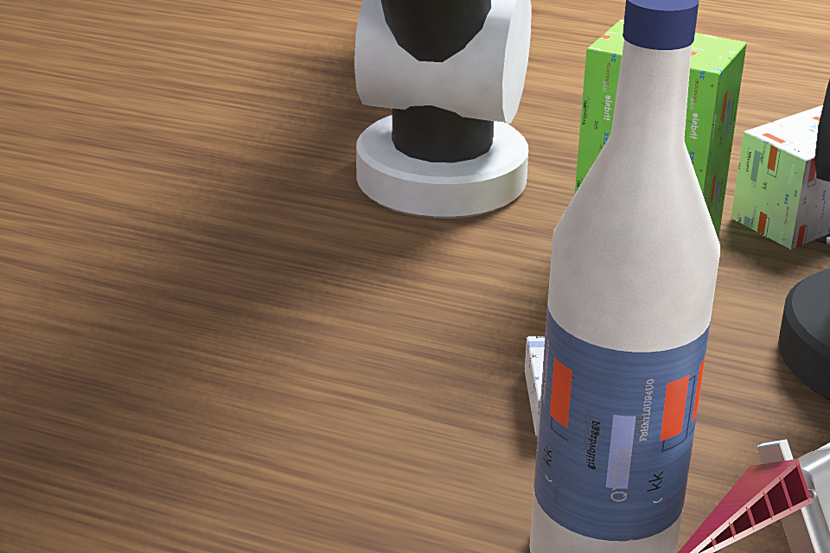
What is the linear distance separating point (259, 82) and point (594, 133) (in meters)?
0.433

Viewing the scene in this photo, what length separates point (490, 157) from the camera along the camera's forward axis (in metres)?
1.064

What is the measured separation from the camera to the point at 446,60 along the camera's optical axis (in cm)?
100.1

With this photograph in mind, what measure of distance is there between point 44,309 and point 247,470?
0.745ft

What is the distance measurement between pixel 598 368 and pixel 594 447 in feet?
0.144

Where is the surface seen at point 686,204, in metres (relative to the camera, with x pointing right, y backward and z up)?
(0.118, -0.609, 0.031)

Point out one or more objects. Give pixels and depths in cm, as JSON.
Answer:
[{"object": "bottle", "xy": [628, 314], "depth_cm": 61.6}]

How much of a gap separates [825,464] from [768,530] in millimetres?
123

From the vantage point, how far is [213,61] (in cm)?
131.7

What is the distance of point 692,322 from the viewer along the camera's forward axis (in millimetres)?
628

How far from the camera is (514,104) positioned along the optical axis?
1.059 metres

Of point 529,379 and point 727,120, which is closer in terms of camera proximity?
point 529,379

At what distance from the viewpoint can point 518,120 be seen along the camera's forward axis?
1211 millimetres

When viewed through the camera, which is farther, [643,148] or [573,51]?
[573,51]

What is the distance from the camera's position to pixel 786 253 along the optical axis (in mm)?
1014

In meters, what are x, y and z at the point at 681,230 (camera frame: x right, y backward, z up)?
(0.116, -0.608, 0.020)

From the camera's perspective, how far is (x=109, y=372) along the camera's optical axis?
86.9cm

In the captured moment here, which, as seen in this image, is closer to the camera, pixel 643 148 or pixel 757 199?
pixel 643 148
